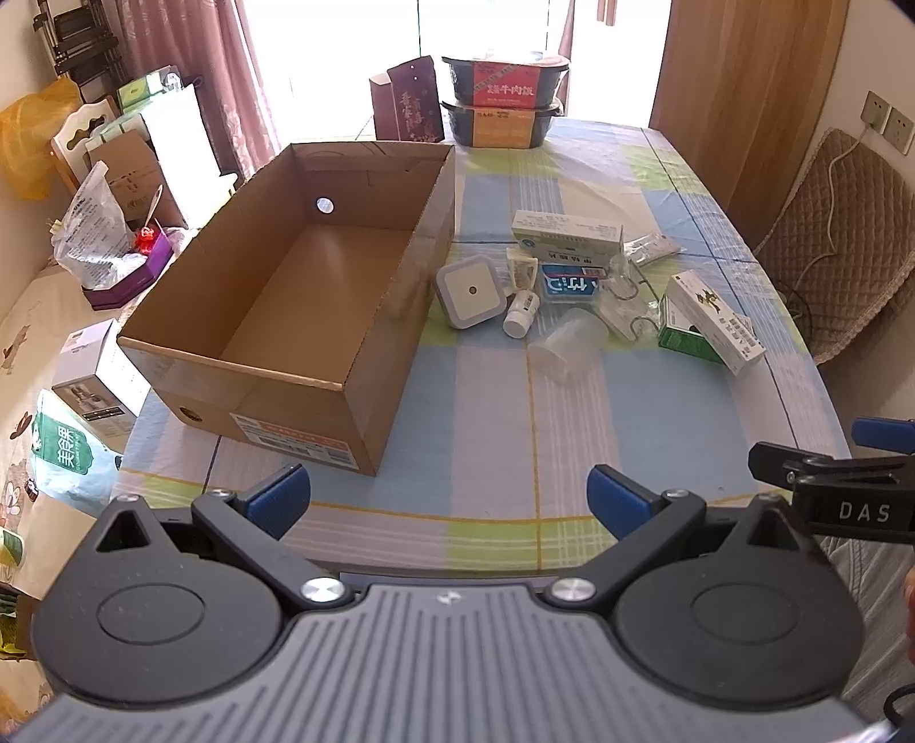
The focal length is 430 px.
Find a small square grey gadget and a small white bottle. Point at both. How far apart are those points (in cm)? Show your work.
Small square grey gadget: pixel (468, 287), depth ~ 40.7 cm
Small white bottle: pixel (525, 303), depth ~ 41.5 cm
Offset in the image plane ~ 5.9 cm
Depth offset = 41.5 - 40.7 = 0.8 cm
Straight-line distance = sqrt(offset in the image plane**2 + depth offset**2) = sqrt(5.9**2 + 0.8**2) = 6.0 cm
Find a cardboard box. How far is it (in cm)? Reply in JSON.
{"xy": [281, 331], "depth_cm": 42.6}
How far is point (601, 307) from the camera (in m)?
0.404
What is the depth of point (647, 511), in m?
0.094
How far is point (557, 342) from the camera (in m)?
0.392
